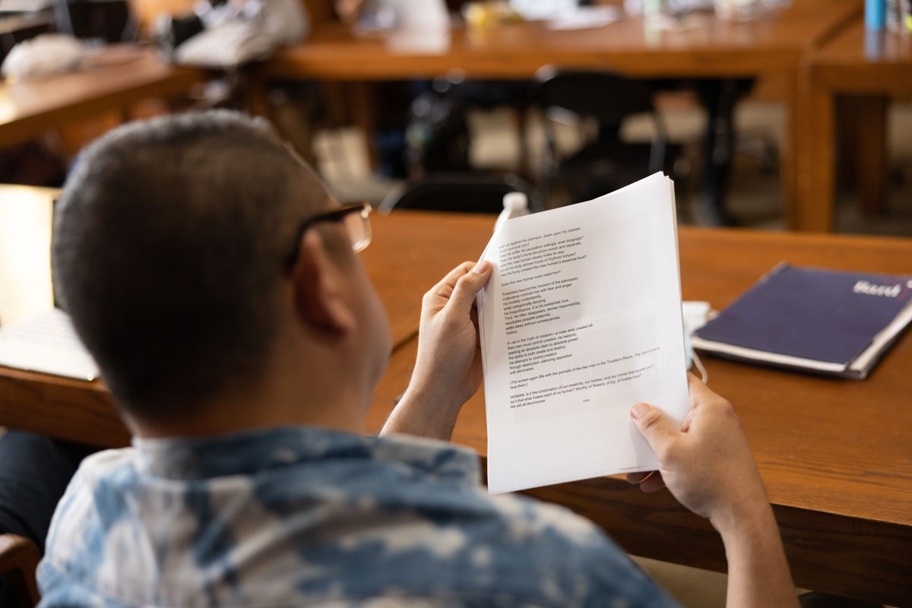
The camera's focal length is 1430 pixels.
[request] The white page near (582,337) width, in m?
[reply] 0.20 m.
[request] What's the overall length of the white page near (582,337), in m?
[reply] 0.29 m.
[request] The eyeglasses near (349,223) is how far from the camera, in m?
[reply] 1.14 m.
